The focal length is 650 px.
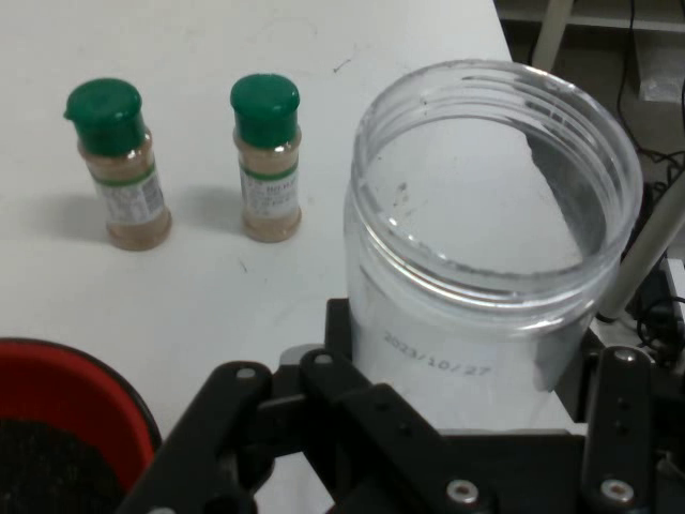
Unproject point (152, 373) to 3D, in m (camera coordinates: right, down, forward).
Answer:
(-0.101, 0.062, 0.343)

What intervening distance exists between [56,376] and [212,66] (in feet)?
0.99

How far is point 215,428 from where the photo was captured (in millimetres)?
118

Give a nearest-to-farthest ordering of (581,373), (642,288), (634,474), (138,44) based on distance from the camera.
(634,474), (581,373), (138,44), (642,288)

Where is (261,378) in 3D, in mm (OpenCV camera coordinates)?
(-17, 26, 137)

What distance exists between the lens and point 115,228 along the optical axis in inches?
15.00

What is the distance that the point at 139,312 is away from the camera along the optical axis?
0.37 metres

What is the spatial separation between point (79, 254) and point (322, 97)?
21.3 centimetres

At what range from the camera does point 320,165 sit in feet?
1.47

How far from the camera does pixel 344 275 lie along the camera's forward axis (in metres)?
0.39

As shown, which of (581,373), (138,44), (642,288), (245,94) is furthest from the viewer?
(642,288)

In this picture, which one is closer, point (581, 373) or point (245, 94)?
point (581, 373)

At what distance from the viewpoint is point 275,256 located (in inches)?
15.61

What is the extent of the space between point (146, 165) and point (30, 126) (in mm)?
157

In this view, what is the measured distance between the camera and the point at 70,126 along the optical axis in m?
0.46

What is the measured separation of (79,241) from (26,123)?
0.397 feet

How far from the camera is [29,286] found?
0.37 metres

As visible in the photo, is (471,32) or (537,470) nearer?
(537,470)

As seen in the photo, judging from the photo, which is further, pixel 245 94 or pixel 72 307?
pixel 72 307

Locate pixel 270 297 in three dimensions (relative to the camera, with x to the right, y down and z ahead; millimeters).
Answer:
(-43, 24, 377)

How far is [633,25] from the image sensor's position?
1.16 metres

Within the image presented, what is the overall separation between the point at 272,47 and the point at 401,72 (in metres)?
0.11
